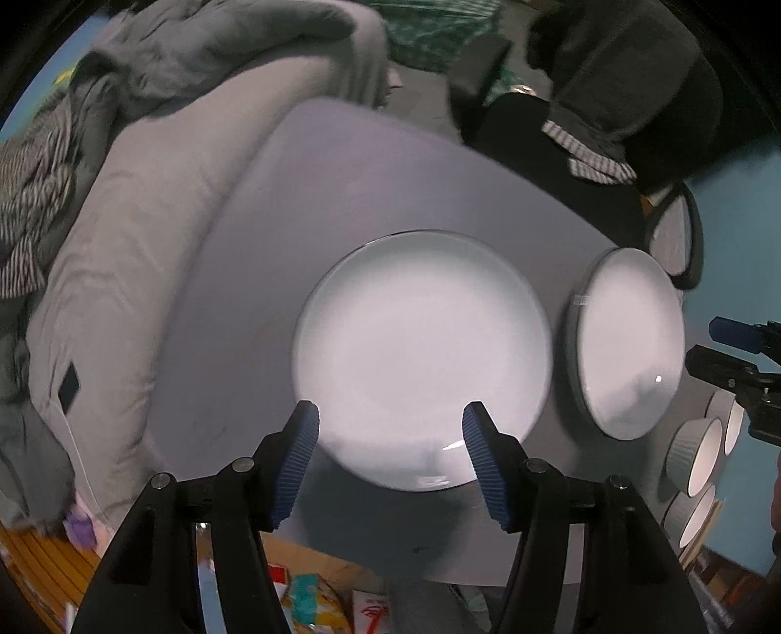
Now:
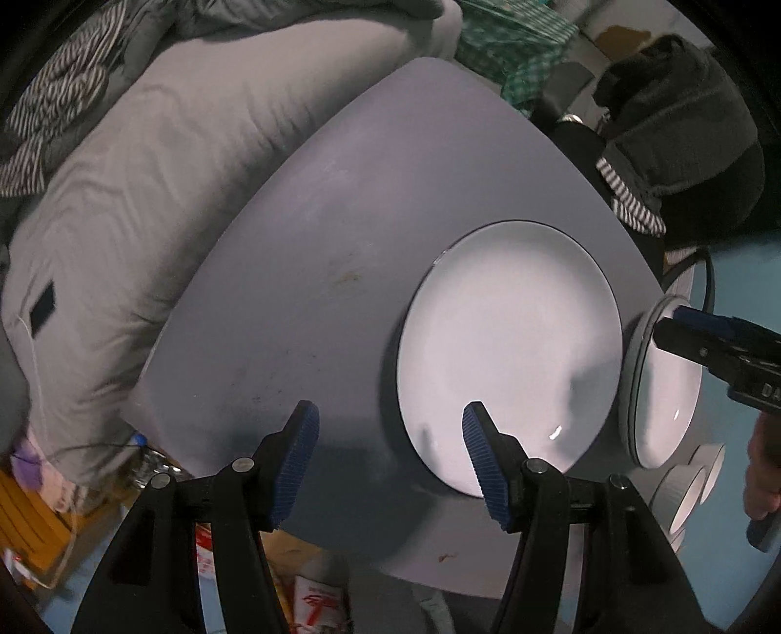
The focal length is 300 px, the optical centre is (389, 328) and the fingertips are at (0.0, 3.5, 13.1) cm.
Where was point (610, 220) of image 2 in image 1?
[534, 195]
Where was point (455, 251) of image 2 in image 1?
[335, 276]
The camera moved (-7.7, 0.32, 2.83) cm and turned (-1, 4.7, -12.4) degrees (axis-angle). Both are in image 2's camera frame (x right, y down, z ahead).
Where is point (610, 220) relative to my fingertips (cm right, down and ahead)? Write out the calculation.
Match in image 1: (534, 195)
Lens distortion: too large to triangulate
Estimated depth ≈ 19.0 cm
Right of the camera ≈ 18.7 cm
Down from the camera ≈ -9.1 cm
From the fingertips = (right, down, depth) - fingertips = (18.7, -9.1, 19.0) - (0.0, 3.5, 13.1) = (18.7, -12.6, 5.9) cm
If I closed now, would that point be between the fingertips? no
